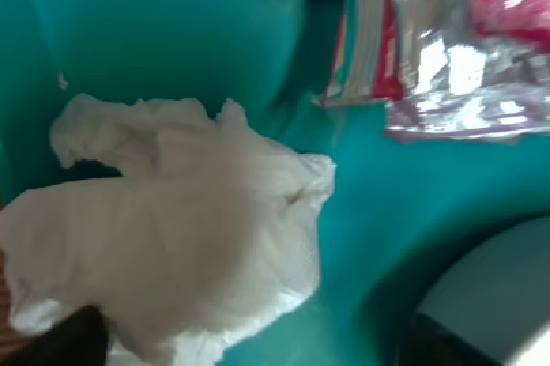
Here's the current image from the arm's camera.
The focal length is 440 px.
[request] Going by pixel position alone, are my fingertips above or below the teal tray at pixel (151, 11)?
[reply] Below
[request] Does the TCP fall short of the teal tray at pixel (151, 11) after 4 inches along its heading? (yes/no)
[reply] No
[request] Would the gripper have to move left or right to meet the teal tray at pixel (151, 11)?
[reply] left
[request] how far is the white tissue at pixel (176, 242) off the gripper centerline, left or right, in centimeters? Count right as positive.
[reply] -1.4
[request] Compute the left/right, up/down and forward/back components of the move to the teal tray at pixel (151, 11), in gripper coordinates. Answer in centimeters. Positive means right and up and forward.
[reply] -2.4, 6.1, 4.3
